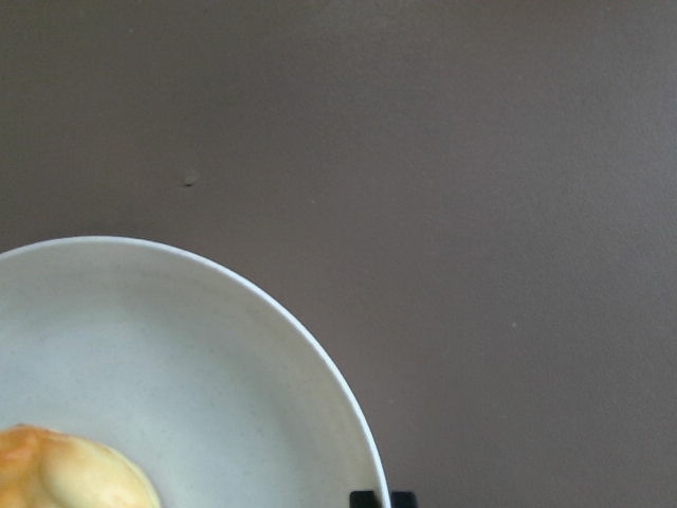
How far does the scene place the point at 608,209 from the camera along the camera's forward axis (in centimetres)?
16.1

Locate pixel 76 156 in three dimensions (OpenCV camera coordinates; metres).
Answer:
(-0.103, -0.038, 0.192)

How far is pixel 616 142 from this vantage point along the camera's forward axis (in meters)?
0.163

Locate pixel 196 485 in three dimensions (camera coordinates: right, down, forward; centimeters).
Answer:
(-4.8, 7.8, 16.4)

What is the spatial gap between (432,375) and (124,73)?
16.4 centimetres

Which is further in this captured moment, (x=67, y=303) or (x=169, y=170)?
(x=169, y=170)

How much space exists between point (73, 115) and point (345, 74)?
0.359ft

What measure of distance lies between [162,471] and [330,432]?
0.060 m

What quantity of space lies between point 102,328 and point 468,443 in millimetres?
128

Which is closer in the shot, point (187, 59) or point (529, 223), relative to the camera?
point (529, 223)

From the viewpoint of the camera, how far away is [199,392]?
0.539 ft

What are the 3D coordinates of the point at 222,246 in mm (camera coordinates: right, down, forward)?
(-43, -2, 180)

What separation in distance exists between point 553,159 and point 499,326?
0.059 metres

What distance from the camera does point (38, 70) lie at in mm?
199

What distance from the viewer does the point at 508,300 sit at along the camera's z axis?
16.3 cm

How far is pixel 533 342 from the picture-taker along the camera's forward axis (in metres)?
0.161

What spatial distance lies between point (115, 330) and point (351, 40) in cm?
13.2

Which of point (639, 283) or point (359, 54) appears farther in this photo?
point (359, 54)

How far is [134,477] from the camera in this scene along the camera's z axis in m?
0.162

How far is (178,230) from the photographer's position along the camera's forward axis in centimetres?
18.3

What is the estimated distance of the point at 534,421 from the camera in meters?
0.158
